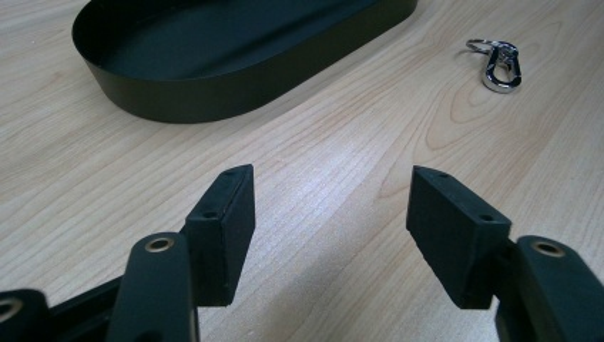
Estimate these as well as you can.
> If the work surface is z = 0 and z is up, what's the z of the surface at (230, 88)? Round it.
It's 2 centimeters up.
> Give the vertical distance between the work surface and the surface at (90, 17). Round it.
It's 3 centimeters up.
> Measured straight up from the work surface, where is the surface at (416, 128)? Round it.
Its height is 0 centimeters.
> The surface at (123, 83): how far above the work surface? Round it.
Its height is 3 centimeters.
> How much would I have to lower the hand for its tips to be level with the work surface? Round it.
The tips are 4 centimeters up.
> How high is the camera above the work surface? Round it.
It's 13 centimeters up.
